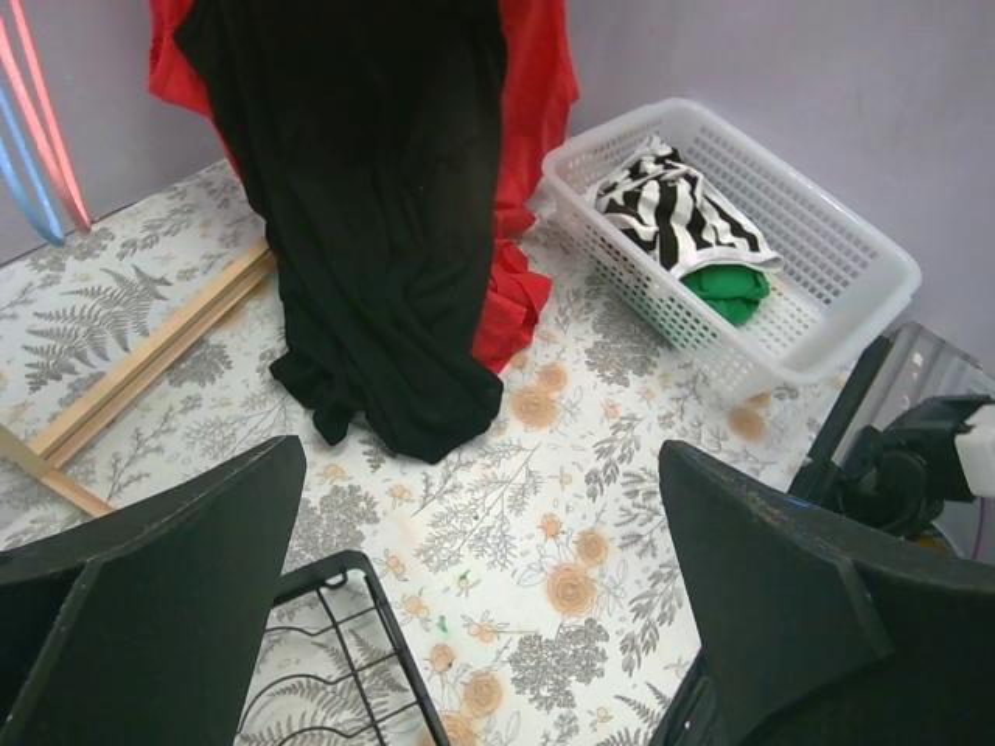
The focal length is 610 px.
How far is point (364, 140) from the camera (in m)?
0.53
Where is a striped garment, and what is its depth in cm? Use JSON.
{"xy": [658, 201], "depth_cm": 63.6}
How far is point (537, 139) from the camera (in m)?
0.66
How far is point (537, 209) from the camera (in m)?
0.74
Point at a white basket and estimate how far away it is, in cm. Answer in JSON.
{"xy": [844, 283], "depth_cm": 68.1}
